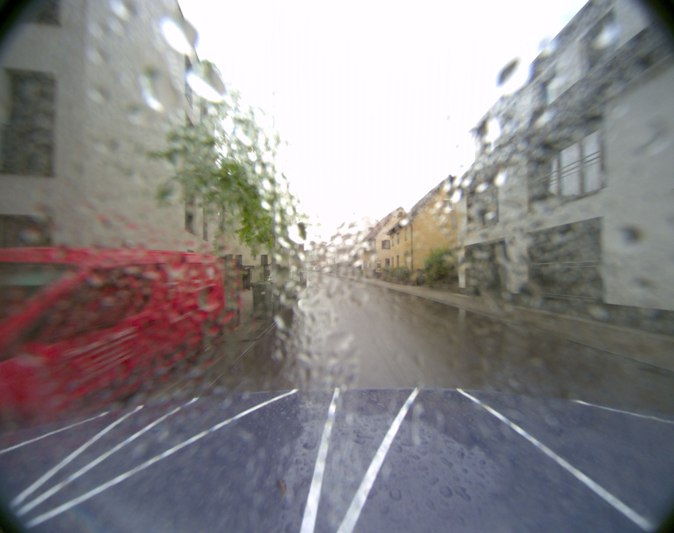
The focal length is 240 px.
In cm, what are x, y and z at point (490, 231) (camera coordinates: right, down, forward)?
(668, -164, 1039)

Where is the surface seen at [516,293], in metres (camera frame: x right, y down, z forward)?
(6.70, 0.94, 8.93)

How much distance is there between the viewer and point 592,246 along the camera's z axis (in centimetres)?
641

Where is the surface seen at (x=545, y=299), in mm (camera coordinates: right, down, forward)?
(6812, 1014, 7788)

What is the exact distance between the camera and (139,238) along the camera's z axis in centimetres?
775

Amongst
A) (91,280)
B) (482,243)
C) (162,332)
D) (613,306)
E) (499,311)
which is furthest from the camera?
(482,243)

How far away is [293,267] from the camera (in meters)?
30.1

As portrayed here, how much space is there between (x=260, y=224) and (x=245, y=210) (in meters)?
0.84

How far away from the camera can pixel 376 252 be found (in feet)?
112

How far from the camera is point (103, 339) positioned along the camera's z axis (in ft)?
6.66

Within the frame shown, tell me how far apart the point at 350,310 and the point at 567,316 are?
21.8ft

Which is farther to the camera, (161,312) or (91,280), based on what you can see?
(161,312)

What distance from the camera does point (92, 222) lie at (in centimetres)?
572

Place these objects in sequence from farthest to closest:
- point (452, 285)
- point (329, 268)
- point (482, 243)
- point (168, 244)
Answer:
point (329, 268)
point (452, 285)
point (482, 243)
point (168, 244)

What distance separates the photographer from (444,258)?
51.2 ft

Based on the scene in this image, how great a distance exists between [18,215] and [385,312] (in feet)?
31.8

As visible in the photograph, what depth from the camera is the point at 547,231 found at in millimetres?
7544

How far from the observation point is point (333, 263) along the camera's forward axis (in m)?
64.6

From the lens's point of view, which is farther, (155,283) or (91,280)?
(155,283)

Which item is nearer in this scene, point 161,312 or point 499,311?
point 161,312

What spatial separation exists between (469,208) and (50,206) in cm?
1474

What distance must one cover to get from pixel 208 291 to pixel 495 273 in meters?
11.6

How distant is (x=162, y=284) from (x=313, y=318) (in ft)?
17.3
